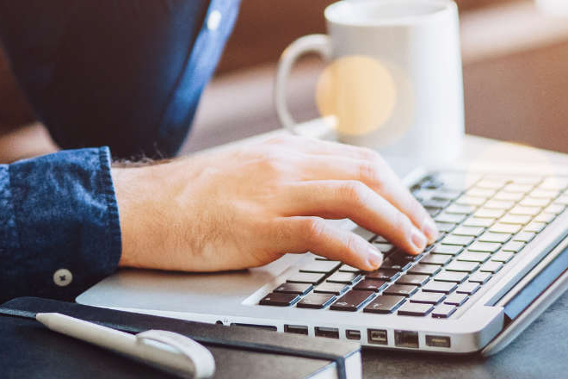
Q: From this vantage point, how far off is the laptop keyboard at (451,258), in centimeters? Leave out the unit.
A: 80.1
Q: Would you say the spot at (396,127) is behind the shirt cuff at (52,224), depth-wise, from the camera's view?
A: Yes.
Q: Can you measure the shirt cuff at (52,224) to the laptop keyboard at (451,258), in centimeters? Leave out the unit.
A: 20.9
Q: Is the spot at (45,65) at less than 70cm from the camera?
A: No.
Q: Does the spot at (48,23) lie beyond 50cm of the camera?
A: Yes.
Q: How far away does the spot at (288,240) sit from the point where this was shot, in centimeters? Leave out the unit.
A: 81.9
